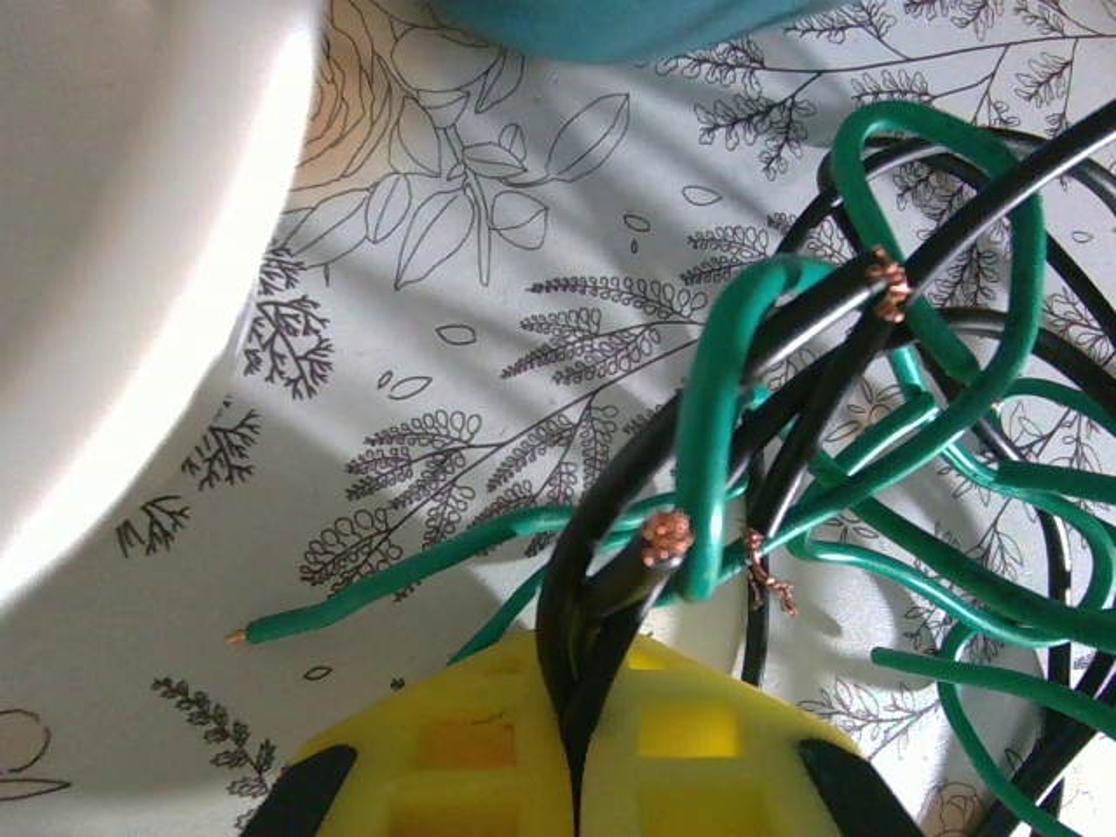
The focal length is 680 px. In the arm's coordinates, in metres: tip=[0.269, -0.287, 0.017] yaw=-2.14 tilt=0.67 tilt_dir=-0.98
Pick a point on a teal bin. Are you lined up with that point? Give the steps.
Teal bin: at (571, 30)
Where the gripper would land if lowered straight down: (570, 664)
Offset right in the image ~ -0.004 m
Offset up in the image ~ 0.084 m
Image right, in the arm's axes = (cos(yaw), sin(yaw)) = (cos(-2.14), sin(-2.14)) = (-0.539, -0.842)
Image up, in the arm's axes = (-sin(yaw), cos(yaw)) = (0.842, -0.539)
Move = offset right * image right + offset up * image up = -0.004 * (-0.539, -0.842) + 0.084 * (0.842, -0.539) = (0.073, -0.042) m
Target = tip + move = (0.269, -0.287) + (0.073, -0.042) = (0.342, -0.329) m
Distance to move = sqrt(0.073**2 + (-0.042)**2) = 0.084 m
Lined up (within 0.02 m)? 0.084 >= 0.02, so no
